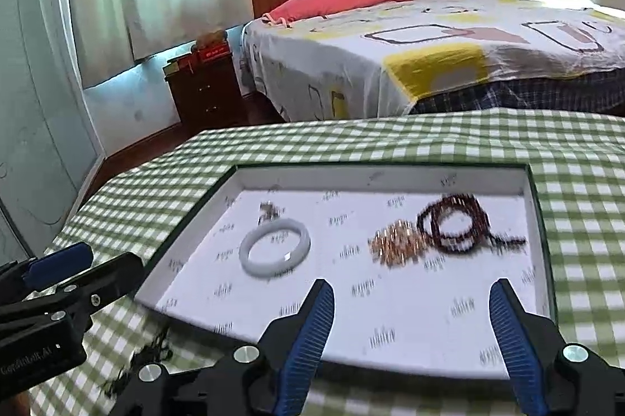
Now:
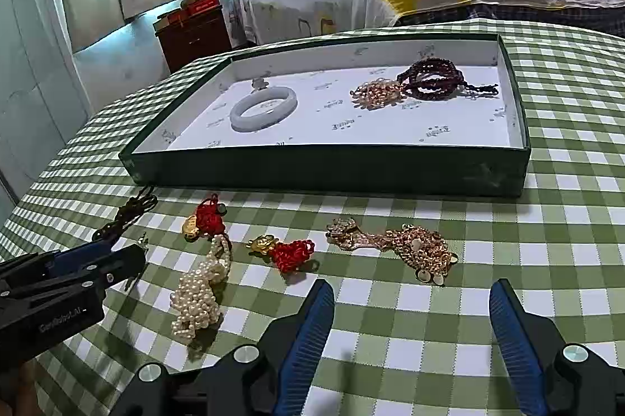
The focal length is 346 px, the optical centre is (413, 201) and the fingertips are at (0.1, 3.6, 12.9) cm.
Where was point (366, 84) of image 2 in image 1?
[384, 231]
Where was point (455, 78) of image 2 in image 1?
[481, 227]
